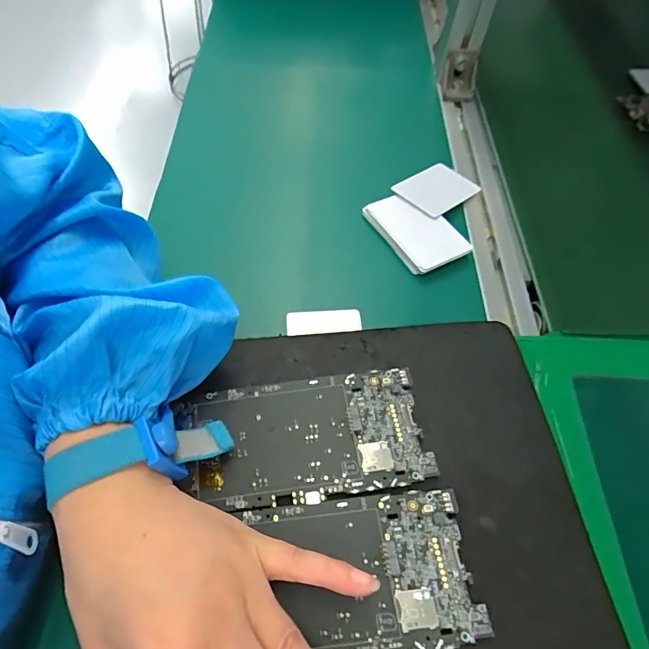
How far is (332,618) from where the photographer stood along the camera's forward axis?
0.213m

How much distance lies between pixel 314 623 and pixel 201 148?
62.1cm

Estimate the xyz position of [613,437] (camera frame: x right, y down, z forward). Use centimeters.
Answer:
(19.6, 7.8, 32.5)

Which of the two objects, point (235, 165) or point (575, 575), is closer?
point (575, 575)

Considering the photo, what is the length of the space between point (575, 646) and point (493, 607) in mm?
37

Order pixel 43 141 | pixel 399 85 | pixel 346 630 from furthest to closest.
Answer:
pixel 399 85 > pixel 43 141 > pixel 346 630

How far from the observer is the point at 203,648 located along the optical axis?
0.166 meters

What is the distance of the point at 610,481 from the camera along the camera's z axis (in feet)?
1.019

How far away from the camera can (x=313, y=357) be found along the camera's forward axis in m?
0.305

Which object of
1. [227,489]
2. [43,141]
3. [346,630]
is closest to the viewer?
[346,630]

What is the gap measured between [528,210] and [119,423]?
0.667m

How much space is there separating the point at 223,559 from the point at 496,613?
13.3cm

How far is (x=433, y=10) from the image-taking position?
689 mm

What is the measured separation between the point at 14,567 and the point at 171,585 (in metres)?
0.082

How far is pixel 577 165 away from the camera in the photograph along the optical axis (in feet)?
2.078

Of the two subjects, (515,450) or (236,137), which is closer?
(515,450)

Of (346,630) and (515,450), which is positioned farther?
(515,450)

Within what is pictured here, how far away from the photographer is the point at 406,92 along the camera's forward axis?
1.932ft

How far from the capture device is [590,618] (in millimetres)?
216

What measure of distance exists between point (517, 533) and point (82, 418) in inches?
8.83

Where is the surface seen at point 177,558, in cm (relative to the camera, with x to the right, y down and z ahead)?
(-6.2, 9.8, 18.3)

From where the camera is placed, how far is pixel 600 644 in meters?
0.211

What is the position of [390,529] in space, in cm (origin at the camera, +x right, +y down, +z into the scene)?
(3.4, 10.7, 23.6)
